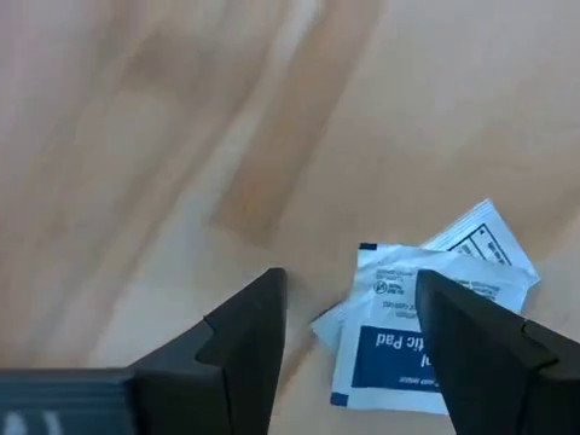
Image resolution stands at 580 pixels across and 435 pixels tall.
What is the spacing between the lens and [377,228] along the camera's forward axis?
110mm

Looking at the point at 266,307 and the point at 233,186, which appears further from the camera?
the point at 233,186

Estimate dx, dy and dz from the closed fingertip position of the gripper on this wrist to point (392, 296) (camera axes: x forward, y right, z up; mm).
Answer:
(7, 12, -4)

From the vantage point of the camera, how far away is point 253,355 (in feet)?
0.23

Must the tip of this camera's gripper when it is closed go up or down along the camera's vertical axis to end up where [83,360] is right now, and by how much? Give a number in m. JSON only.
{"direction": "down", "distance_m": 0.024}

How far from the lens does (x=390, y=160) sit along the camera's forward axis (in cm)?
10.4

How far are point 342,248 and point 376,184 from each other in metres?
0.02

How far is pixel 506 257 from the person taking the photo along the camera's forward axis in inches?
4.34

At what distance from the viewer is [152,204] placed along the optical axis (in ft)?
0.36

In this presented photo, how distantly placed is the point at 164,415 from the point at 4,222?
0.10 meters

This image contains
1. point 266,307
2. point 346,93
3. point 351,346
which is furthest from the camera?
point 351,346

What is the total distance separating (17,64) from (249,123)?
0.06 meters

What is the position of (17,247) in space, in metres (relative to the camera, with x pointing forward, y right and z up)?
(0.114, -0.076, -0.008)

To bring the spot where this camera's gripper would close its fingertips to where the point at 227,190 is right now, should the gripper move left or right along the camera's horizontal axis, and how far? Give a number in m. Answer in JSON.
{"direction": "left", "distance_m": 0.036}

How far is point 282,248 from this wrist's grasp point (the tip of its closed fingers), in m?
0.02

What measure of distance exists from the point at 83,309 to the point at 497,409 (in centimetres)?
11.2

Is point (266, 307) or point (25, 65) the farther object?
point (25, 65)

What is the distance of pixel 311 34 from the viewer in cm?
9.5

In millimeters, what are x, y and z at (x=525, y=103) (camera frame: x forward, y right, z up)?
(99, 62, 30)

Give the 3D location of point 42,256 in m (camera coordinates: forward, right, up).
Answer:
(0.115, -0.069, -0.011)

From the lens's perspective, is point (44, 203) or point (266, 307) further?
point (44, 203)

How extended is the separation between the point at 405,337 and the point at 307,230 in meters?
0.05

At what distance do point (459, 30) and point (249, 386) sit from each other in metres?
0.09

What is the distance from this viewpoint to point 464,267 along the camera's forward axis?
11.1 centimetres

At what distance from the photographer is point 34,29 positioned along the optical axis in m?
0.10

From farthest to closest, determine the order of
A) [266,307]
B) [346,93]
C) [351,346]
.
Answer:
[351,346] > [346,93] > [266,307]

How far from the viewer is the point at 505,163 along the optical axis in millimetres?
103
